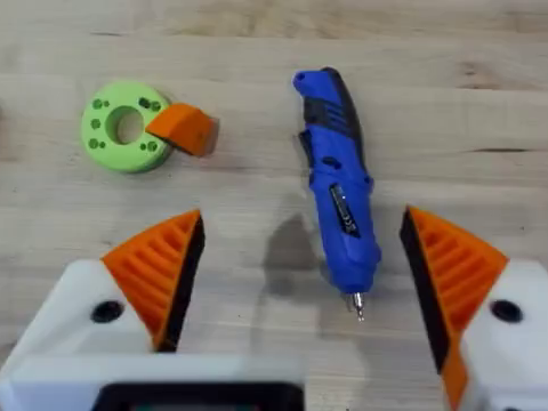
Where along the depth axis is the surface at (50, 138), counting from the camera?
Options: 107.6 centimeters | 43.4 centimeters | 68.3 centimeters
=> 43.4 centimeters
Give the 3D distance separating the surface at (26, 265) and the surface at (304, 248).
Options: 27.6 centimeters | 14.4 centimeters | 52.9 centimeters
=> 27.6 centimeters
How long would a straight line from the surface at (239, 276) to the surface at (512, 145) be?
Options: 28.4 centimeters | 45.0 centimeters | 71.2 centimeters | 18.0 centimeters
=> 28.4 centimeters
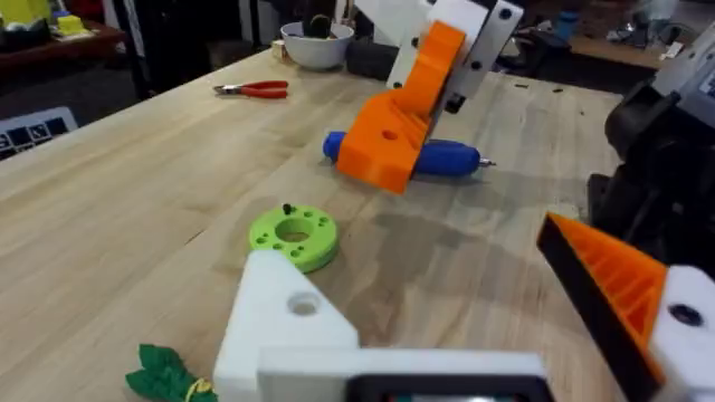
Where along the depth axis is the surface at (609, 69), counting from the camera?
Options: 144.3 centimeters | 79.4 centimeters
=> 144.3 centimeters
Give the 3D distance separating the surface at (609, 69) and the surface at (27, 347).
Options: 300.8 centimeters | 172.2 centimeters | 98.5 centimeters
=> 172.2 centimeters
How long would a straight line from the surface at (165, 375) to the surface at (150, 269) be?
Options: 4.0 centimeters | 8.9 centimeters | 6.0 centimeters | 13.3 centimeters
=> 13.3 centimeters
